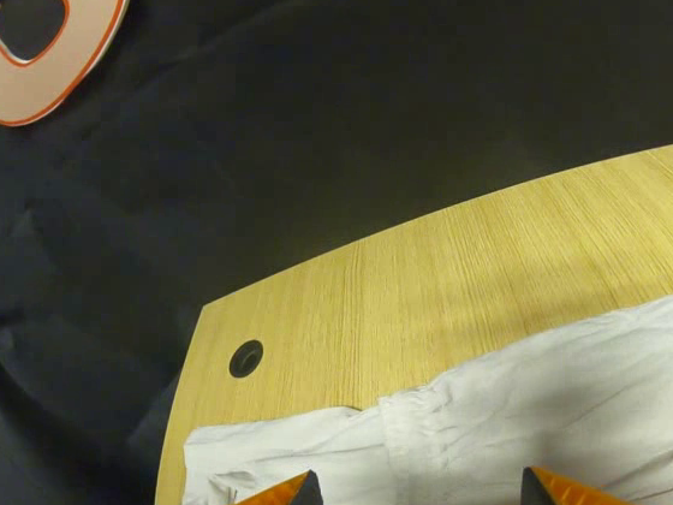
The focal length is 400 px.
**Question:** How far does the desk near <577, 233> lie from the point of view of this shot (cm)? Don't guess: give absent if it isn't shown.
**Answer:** About 33.3 centimeters

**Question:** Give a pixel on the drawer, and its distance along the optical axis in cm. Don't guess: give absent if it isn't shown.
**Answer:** absent

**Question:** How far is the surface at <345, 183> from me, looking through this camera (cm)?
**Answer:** About 43.0 centimeters

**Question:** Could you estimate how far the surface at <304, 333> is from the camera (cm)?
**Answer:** About 45.6 centimeters

